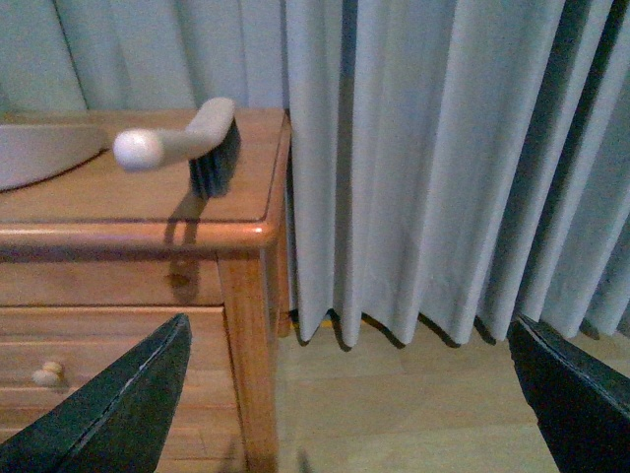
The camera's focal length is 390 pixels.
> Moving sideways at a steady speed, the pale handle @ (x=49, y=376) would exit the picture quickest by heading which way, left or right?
left
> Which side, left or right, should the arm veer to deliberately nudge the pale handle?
left
